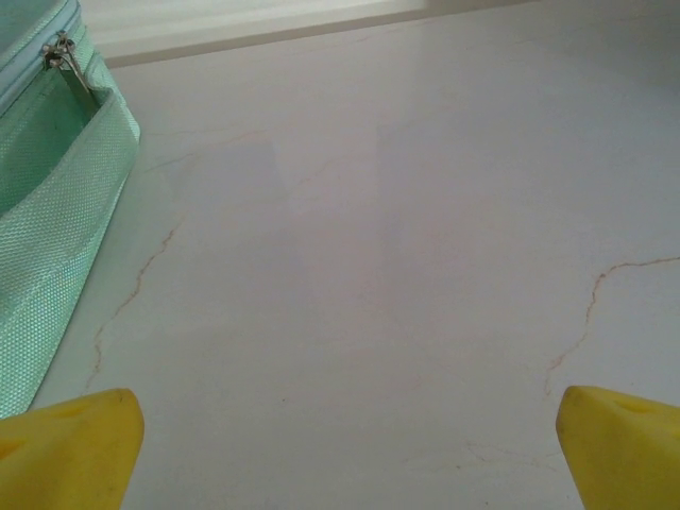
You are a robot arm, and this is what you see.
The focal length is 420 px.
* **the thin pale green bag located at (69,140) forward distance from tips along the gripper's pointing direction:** 12.8 centimetres.
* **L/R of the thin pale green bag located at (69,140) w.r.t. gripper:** Left.
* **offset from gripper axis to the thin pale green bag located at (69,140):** Left 13.0 centimetres; up 3.6 centimetres.
